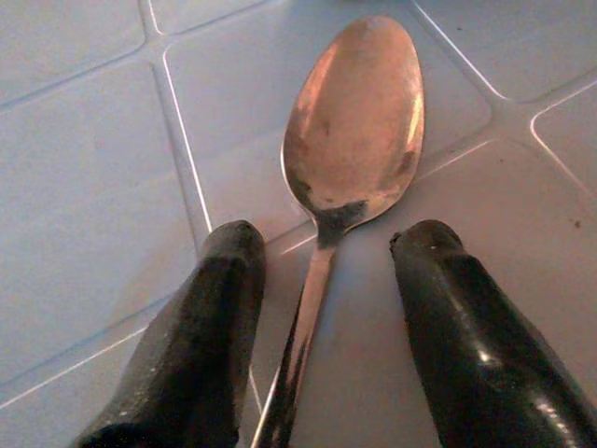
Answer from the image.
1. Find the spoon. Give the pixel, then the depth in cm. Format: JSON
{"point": [350, 150], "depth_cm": 11}
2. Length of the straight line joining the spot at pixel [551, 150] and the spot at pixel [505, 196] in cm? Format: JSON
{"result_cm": 2}
